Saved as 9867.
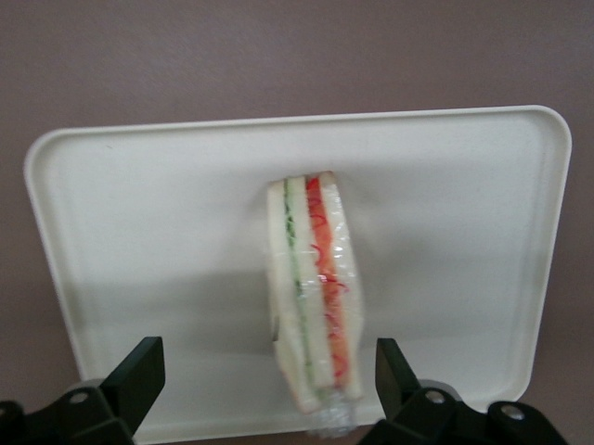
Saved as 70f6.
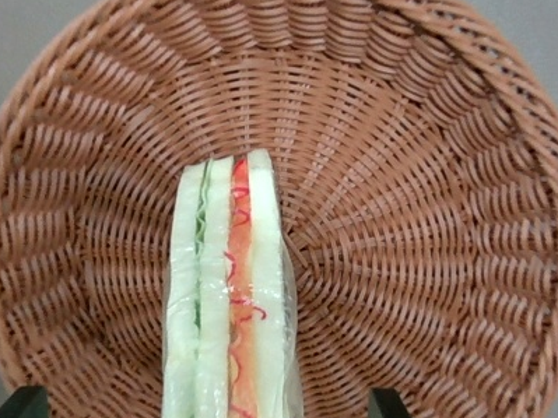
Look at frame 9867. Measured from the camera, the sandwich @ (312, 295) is 20 centimetres away.
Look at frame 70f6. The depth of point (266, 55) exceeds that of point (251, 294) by 6 centimetres.
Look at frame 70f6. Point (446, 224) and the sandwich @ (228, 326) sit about 14 centimetres from each other.
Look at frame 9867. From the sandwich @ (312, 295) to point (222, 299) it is 11 centimetres.
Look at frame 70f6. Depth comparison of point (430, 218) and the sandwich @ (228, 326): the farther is point (430, 218).
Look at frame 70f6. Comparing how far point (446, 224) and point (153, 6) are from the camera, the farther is point (446, 224).
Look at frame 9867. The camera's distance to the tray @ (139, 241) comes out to 26 centimetres.
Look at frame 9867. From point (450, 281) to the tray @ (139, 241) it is 25 centimetres.
